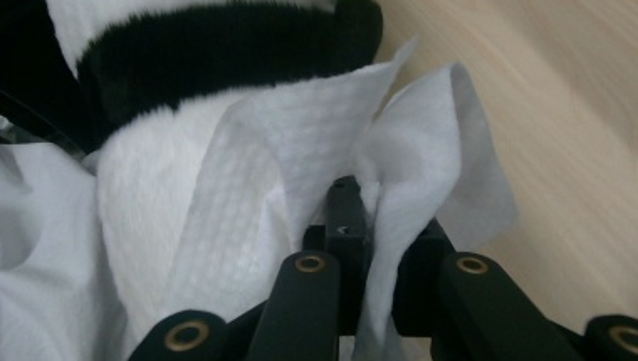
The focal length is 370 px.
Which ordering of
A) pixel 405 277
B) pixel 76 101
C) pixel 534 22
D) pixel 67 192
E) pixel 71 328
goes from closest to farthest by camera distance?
pixel 405 277 → pixel 534 22 → pixel 71 328 → pixel 67 192 → pixel 76 101

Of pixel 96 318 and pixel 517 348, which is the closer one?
pixel 517 348

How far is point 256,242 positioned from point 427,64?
0.595 feet

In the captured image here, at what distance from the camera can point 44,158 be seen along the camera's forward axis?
33.3 centimetres

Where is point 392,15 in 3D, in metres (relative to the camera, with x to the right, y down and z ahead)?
(0.052, -0.117, 0.256)

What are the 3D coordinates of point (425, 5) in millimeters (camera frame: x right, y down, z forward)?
(75, -123, 252)

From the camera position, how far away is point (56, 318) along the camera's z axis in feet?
0.814

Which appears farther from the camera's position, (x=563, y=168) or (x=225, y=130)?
(x=563, y=168)

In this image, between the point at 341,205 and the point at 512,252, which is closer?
the point at 341,205

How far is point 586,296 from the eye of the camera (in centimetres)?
16.3

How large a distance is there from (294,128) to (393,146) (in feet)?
0.082

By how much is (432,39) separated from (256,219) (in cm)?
19.5

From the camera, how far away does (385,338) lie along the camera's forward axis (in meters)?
0.076

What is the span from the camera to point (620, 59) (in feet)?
0.660

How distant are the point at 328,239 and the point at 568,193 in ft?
0.537

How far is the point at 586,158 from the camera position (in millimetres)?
186

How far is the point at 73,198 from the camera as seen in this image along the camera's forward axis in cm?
30.0

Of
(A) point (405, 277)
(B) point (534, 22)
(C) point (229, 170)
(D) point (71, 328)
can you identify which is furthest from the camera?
(D) point (71, 328)

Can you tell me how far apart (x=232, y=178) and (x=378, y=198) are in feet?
0.128

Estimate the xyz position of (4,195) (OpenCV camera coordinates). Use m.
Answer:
(-0.266, 0.013, 0.316)

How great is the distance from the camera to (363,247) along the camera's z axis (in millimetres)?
78

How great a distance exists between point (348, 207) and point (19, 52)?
1.513 ft

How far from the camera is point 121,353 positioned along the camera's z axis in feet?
0.878
